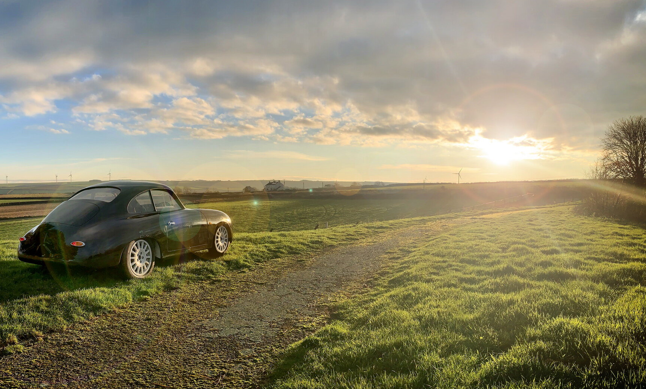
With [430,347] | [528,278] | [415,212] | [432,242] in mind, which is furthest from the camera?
[415,212]

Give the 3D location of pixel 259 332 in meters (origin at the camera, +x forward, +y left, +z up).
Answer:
(5.36, 0.97, -2.12)

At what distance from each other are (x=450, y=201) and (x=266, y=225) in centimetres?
3183

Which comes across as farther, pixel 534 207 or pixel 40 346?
pixel 534 207

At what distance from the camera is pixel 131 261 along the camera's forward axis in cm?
722

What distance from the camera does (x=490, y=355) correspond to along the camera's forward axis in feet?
13.5

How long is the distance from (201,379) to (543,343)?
12.9ft

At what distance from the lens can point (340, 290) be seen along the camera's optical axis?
8.03m

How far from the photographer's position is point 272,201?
5233 centimetres

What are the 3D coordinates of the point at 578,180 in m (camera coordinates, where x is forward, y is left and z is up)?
(31.96, -22.53, 1.22)

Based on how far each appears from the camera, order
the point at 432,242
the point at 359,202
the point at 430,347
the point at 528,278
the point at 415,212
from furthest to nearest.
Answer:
1. the point at 359,202
2. the point at 415,212
3. the point at 432,242
4. the point at 528,278
5. the point at 430,347

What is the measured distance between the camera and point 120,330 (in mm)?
5177

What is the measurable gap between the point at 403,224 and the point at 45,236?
19741mm

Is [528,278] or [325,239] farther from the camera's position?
[325,239]

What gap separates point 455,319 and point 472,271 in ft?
12.6

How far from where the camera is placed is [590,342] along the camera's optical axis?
404cm

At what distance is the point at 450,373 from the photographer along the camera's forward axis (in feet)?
12.1

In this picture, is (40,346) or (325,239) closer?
(40,346)

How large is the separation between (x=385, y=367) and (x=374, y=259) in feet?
24.8

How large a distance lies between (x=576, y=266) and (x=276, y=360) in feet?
25.8

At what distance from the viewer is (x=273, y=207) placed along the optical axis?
42.1 meters

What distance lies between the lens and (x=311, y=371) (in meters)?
4.02

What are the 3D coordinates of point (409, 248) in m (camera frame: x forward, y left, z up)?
(13.43, -3.24, -2.04)
